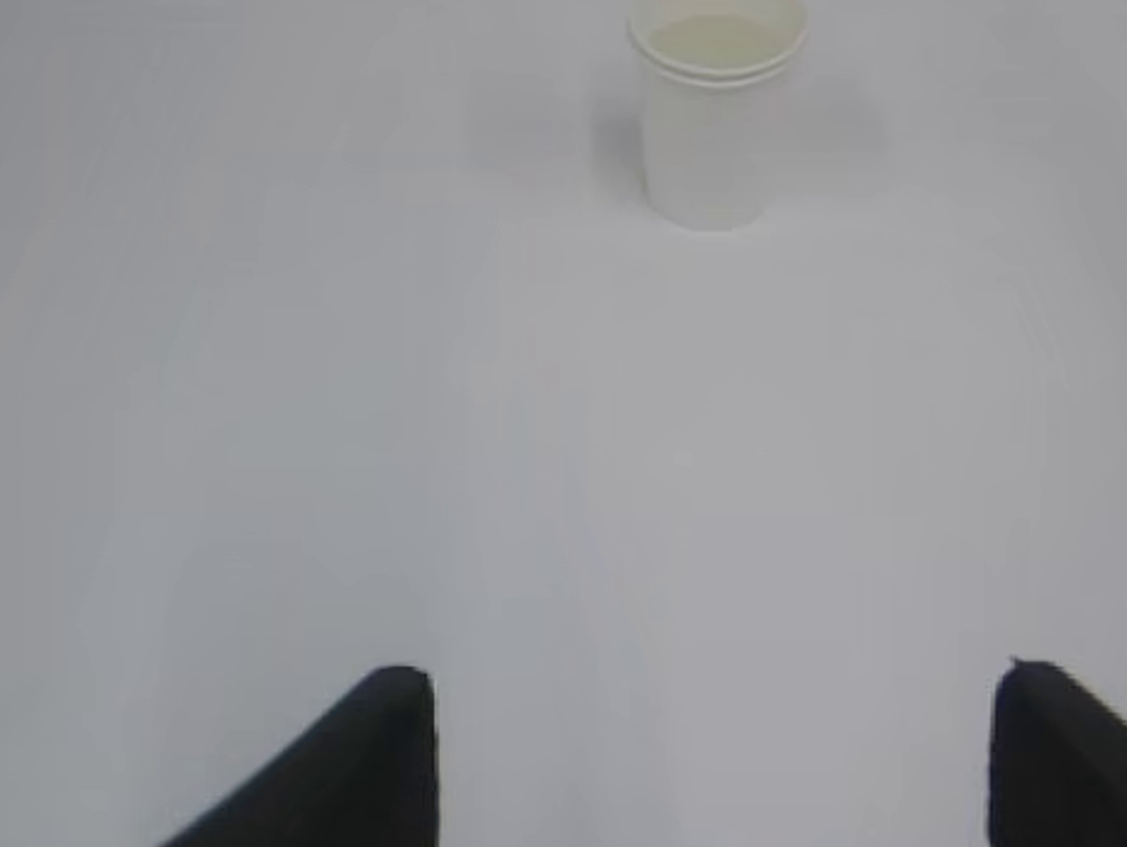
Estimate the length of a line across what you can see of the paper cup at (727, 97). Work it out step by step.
Actual size: about 5.4 cm
Endpoints: (642, 97), (781, 97)
Size in pixels = 781 - 642 = 139 px
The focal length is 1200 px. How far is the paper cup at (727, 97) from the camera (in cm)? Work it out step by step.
Distance = focal length * actual size / size in pixels = 1200 * 5.4 / 139 = 46.6 cm
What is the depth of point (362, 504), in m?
0.410
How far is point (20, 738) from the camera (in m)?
0.353
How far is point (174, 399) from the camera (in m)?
0.435
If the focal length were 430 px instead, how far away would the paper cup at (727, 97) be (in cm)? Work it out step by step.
Distance = focal length * actual size / size in pixels = 430 * 5.4 / 139 = 16.7 cm
